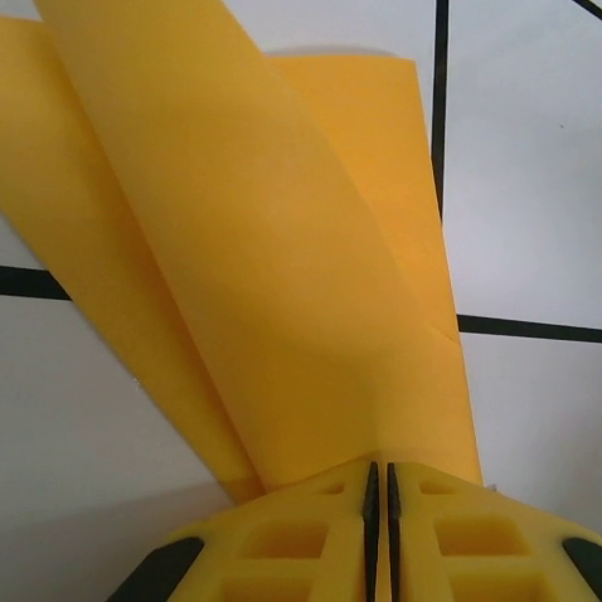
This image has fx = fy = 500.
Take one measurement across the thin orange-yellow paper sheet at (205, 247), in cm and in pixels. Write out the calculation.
True span ≈ 7.1 cm
Edge pixels: (53, 271), (435, 211)
Span in the image = √((435 - 53)² + (271 - 211)²) = 387 px
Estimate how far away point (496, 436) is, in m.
0.118
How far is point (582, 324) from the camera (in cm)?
13.9
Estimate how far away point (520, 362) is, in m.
0.124
